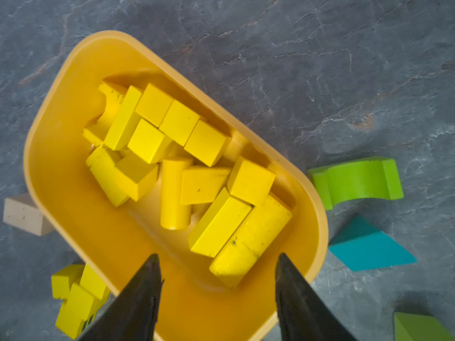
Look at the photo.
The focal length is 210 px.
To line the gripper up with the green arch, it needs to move one hundred fifteen millimetres right.
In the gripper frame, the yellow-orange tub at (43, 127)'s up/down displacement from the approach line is sixteen millimetres up.
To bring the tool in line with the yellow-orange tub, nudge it left.
